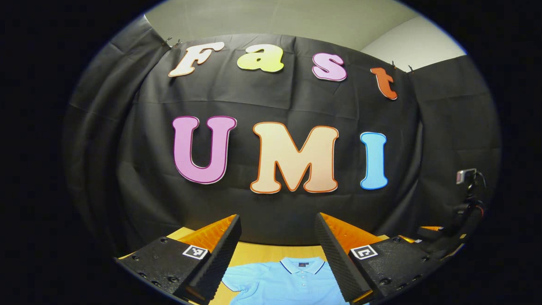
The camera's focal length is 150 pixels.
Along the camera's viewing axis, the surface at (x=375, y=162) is 20.8 inches out.
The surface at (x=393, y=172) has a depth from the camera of 20.1 inches.
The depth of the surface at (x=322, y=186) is 20.6 inches.
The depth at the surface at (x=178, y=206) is 21.5 inches.
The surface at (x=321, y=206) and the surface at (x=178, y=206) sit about 24.4 inches from each other.
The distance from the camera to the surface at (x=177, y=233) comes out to 20.1 inches.
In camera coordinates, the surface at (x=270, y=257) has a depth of 17.5 inches.
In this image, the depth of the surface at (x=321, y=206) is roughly 20.4 inches.
